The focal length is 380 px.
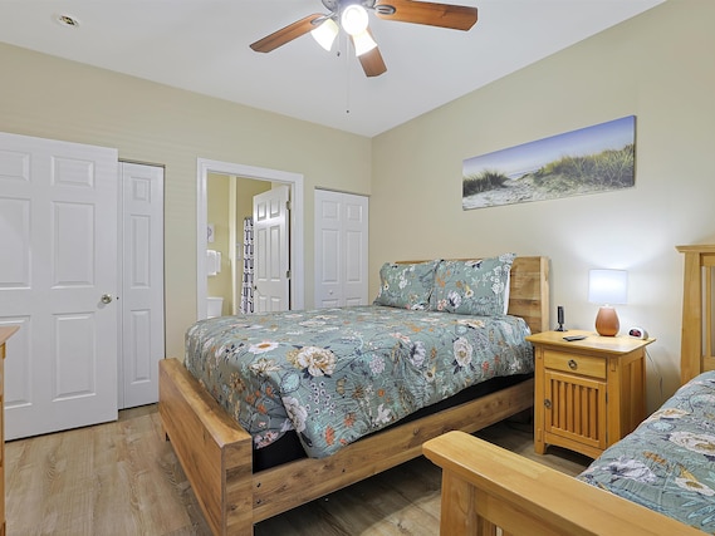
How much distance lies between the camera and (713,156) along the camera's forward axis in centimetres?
209

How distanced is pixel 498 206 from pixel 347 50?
1716mm

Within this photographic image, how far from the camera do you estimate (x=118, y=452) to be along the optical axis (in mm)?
2457

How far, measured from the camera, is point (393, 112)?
153 inches

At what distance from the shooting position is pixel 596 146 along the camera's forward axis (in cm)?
258

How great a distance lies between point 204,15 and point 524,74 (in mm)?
2379

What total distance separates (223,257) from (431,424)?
15.4ft

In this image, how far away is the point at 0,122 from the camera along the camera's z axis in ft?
9.14

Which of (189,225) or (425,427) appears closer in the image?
(425,427)

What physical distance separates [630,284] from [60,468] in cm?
365

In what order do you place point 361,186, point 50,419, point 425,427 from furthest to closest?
point 361,186 > point 50,419 > point 425,427

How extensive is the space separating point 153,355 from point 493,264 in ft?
9.60

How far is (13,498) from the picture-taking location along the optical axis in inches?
77.5

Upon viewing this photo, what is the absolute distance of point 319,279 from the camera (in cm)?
430

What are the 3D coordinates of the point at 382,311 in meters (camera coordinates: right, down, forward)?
(0.20, 0.35, 3.01)

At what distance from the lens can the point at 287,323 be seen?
2.36 metres

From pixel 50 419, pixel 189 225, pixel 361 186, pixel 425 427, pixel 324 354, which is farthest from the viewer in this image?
pixel 361 186

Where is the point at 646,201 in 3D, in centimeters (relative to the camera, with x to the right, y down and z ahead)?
(183, -42, 235)

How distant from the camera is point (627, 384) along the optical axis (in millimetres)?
2075

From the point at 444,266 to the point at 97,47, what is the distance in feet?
10.0

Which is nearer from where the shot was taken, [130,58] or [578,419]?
[578,419]

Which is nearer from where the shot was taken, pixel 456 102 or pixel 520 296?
pixel 520 296

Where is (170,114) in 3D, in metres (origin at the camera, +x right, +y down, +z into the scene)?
(-1.63, -1.34, 3.41)
